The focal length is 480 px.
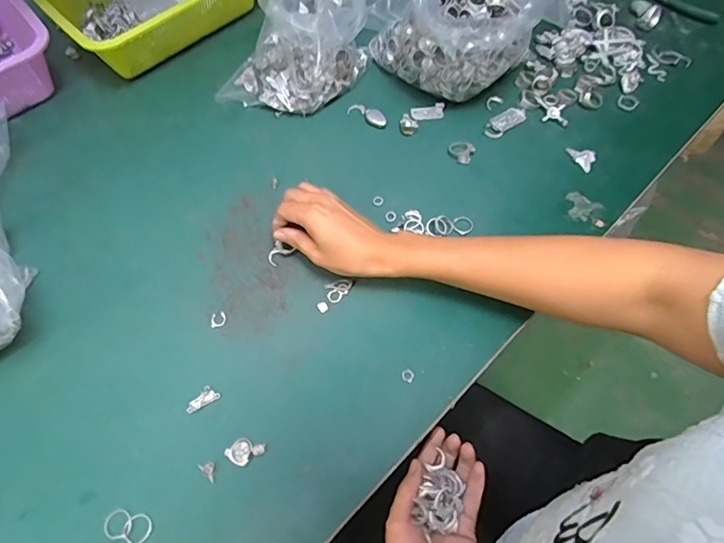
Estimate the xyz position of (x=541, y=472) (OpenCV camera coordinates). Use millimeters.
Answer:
(204, 230, 568)

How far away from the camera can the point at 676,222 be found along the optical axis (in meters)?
1.427

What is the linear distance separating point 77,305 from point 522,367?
3.237ft

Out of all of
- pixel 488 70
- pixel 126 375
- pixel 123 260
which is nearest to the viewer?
pixel 126 375

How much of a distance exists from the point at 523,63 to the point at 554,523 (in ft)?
1.691

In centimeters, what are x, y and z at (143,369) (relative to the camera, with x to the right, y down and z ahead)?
(-19.9, 8.9, 42.7)

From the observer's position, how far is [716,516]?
0.719 feet

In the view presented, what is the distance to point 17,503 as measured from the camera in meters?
0.374

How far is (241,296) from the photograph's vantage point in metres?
0.465

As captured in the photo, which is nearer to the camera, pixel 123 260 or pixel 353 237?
pixel 353 237

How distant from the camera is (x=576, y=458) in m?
0.581

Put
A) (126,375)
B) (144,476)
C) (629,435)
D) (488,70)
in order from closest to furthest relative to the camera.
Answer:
(144,476) → (126,375) → (488,70) → (629,435)

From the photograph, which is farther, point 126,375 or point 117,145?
point 117,145

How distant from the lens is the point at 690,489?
23.4 centimetres

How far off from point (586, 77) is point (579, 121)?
0.249ft

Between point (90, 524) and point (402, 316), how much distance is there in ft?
1.010

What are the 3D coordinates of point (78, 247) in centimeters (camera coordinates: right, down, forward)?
(-29.5, -2.5, 48.3)

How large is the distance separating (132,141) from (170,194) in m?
0.104

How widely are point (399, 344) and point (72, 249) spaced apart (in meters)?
0.348

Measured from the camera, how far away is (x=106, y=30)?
2.043 ft

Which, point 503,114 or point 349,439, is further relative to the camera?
point 503,114

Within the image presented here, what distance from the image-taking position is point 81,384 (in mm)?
420

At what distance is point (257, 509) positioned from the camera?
372mm
